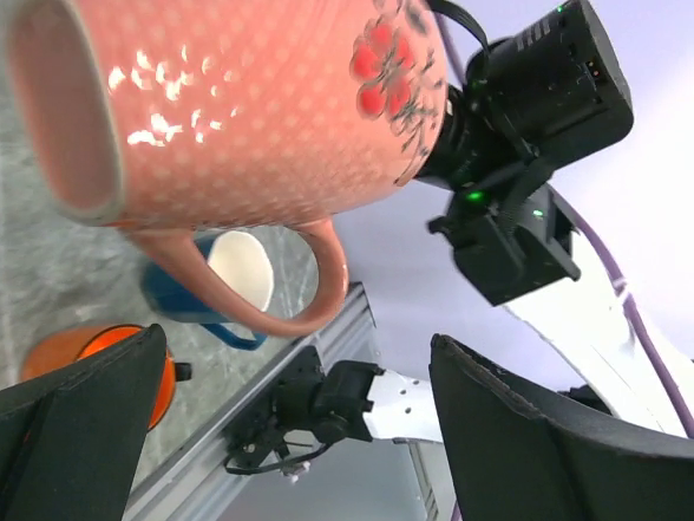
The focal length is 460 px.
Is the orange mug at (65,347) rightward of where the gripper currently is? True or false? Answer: False.
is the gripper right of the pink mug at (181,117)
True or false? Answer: True.
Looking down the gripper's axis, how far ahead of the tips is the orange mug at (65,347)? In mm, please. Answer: Close to 94 mm.
